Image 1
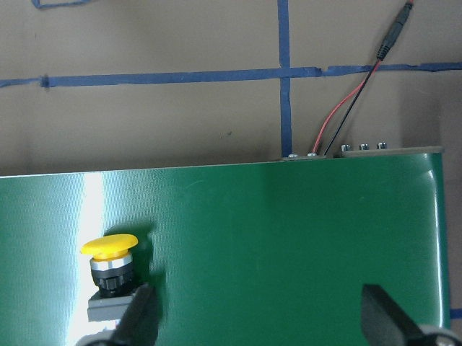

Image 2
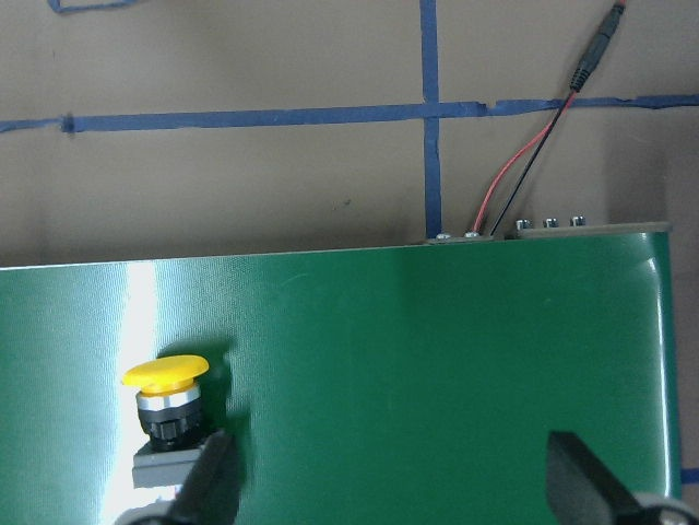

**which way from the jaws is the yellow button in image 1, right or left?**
left

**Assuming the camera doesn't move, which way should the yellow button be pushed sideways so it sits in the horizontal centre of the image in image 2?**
right

